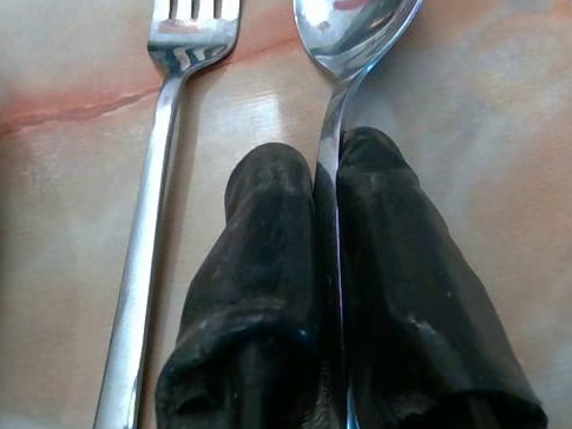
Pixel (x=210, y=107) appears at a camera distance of 0.113 m.
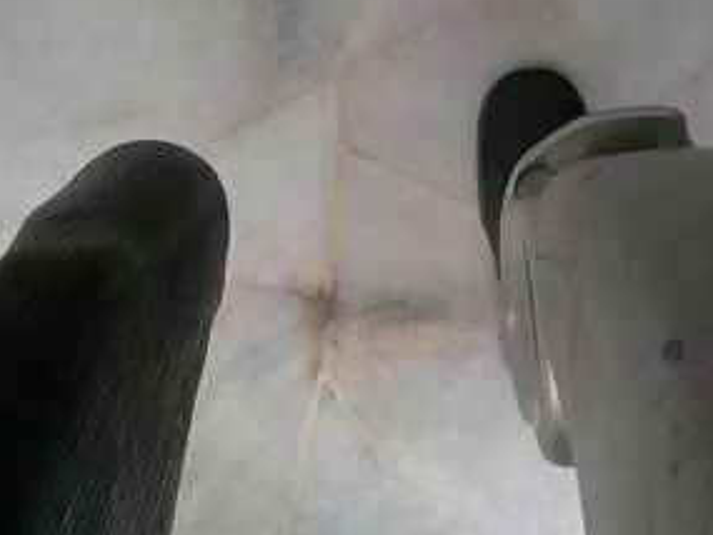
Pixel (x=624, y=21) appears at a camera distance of 0.556 m.
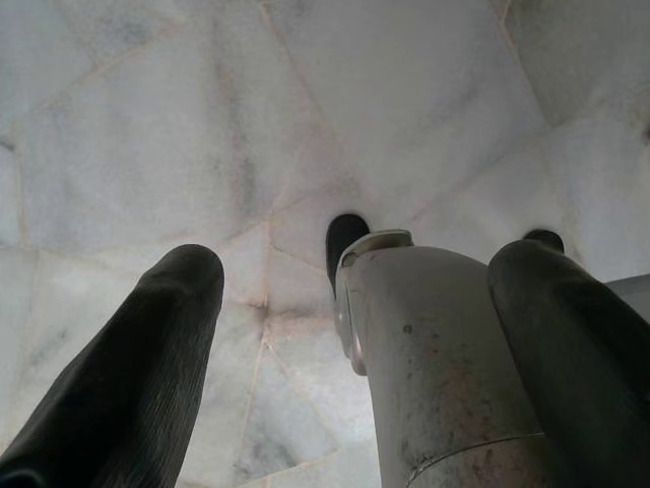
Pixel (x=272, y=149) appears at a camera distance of 0.582 m.
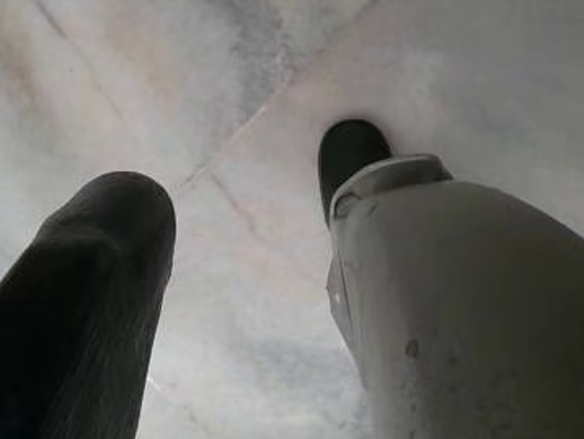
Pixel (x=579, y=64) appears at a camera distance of 0.549 m.
